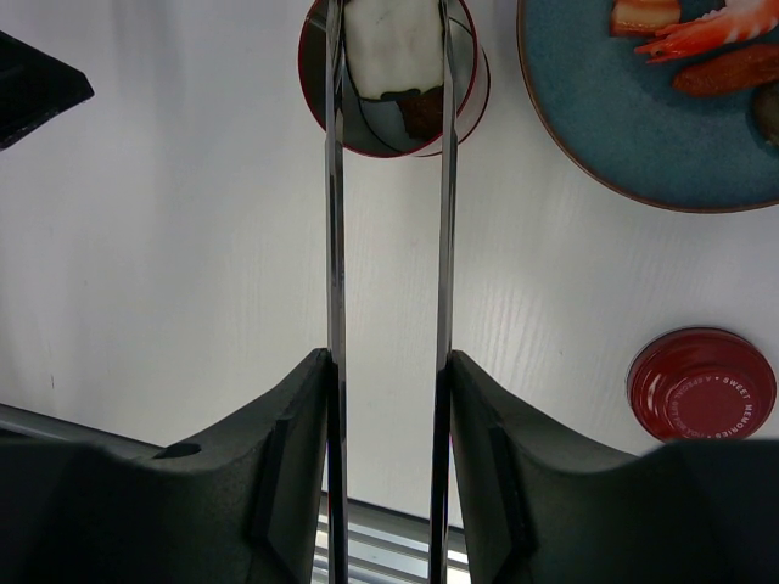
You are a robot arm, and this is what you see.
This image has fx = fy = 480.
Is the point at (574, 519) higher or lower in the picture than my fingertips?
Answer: Lower.
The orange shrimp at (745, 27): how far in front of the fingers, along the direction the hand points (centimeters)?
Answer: 17.9 cm.
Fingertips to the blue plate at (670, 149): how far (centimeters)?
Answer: 22.4 cm.
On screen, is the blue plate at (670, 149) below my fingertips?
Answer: No.
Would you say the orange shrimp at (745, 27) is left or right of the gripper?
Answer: Right.
